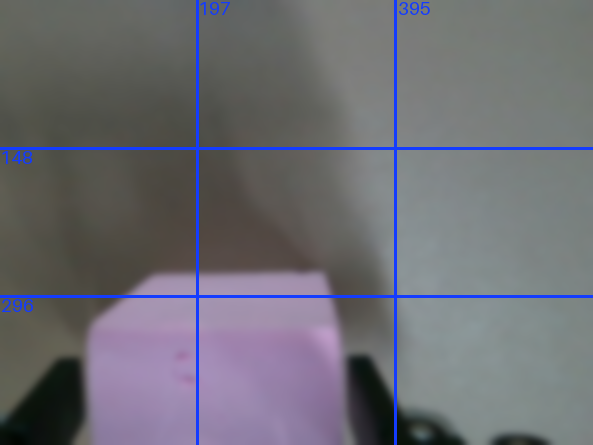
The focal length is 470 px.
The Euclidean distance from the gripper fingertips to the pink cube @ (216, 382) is five centimetres.
